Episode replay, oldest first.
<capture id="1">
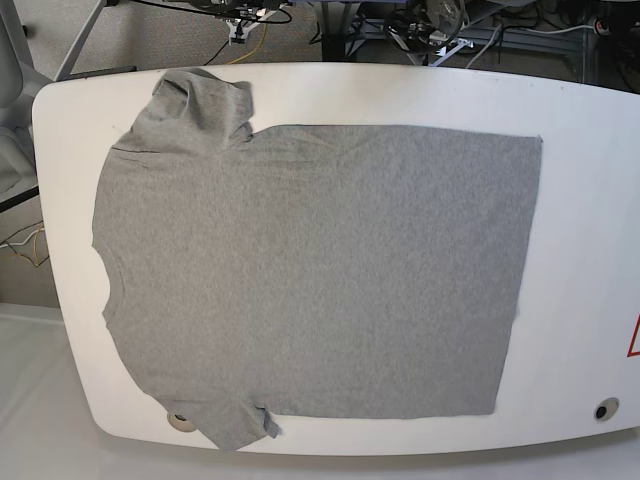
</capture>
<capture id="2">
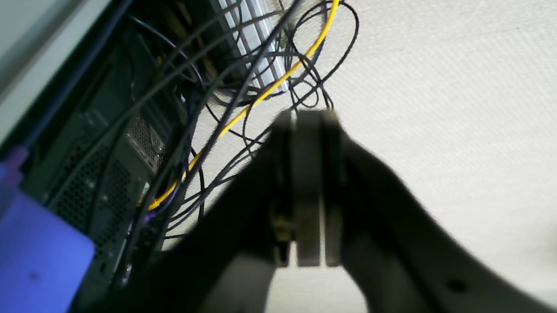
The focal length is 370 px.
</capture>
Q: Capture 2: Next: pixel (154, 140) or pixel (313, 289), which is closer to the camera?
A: pixel (154, 140)
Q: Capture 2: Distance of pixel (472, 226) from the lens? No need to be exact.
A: 982 mm
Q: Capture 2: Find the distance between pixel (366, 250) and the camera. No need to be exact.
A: 85 mm
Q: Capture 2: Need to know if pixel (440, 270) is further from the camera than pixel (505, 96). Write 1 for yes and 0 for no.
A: 0
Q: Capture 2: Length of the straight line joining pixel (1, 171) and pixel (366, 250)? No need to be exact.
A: 152 mm
